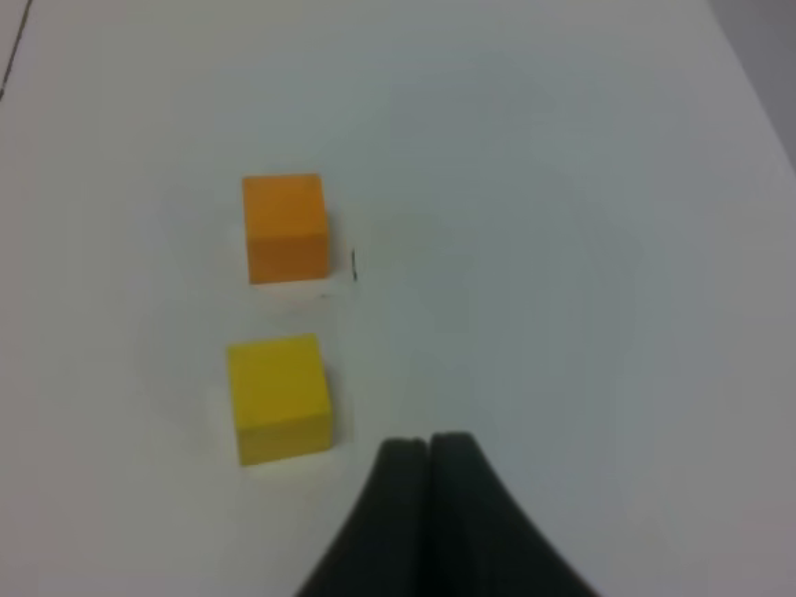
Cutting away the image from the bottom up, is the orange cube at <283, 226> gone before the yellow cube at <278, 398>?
no
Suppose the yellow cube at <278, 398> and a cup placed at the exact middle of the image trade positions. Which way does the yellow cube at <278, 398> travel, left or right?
right
